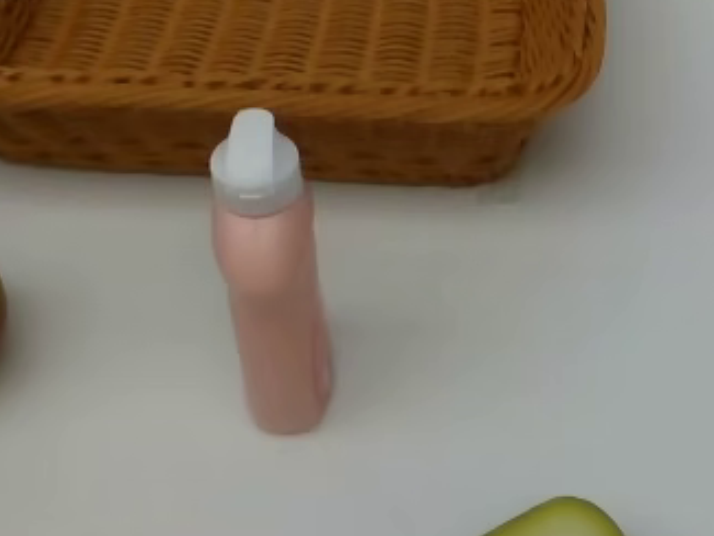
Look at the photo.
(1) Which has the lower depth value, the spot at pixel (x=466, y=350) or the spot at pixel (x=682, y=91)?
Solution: The spot at pixel (x=466, y=350)
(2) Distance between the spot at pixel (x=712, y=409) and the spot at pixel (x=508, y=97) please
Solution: 0.14 meters
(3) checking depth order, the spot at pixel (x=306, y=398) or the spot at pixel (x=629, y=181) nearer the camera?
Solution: The spot at pixel (x=306, y=398)
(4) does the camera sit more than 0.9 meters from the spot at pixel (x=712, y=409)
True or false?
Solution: False
